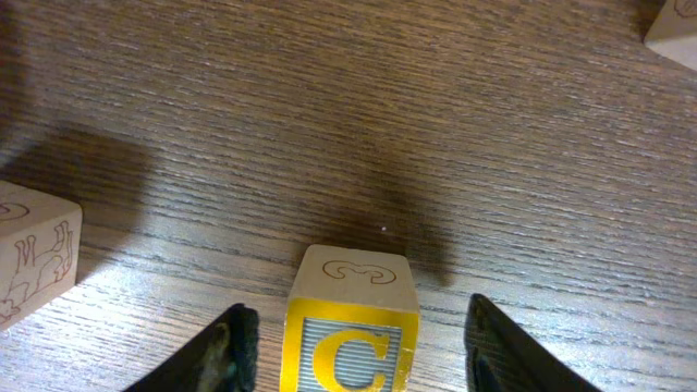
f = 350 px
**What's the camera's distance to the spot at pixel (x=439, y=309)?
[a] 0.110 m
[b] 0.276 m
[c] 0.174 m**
a

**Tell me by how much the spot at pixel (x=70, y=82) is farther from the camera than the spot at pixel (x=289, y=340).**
0.020 m

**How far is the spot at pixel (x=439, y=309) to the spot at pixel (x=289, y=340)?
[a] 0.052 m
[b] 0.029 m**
a

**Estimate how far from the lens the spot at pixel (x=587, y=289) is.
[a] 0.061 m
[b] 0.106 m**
b

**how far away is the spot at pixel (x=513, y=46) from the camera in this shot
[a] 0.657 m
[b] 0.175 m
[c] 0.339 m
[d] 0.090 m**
d

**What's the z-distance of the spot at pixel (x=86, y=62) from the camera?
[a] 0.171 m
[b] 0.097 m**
b

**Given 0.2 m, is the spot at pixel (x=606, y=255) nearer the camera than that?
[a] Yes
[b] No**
a

